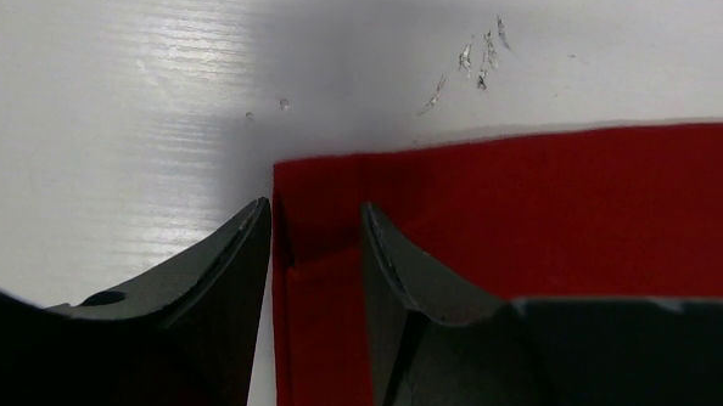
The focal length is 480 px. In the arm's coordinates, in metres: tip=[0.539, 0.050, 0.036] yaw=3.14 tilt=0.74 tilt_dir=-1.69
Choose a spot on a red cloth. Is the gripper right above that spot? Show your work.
Red cloth: pixel (607, 210)
Going straight down, the gripper lands at: (310, 196)
Gap right in the image ≈ 0.112 m
Gap up in the image ≈ -0.007 m
Image right, in the arm's axes = (cos(yaw), sin(yaw)) = (cos(3.14), sin(3.14)) = (-1.000, 0.002)
Image up, in the arm's axes = (-sin(yaw), cos(yaw)) = (-0.002, -1.000)
Move = gap right * image right + gap up * image up = 0.112 * (-1.000, 0.002) + (-0.007) * (-0.002, -1.000) = (-0.112, 0.007) m
Goal = tip + move = (0.539, 0.050) + (-0.112, 0.007) = (0.427, 0.057) m
Length of the move = sqrt((-0.112)^2 + 0.007^2) = 0.112 m
Lined up (within 0.02 m)? 0.112 >= 0.02, so no
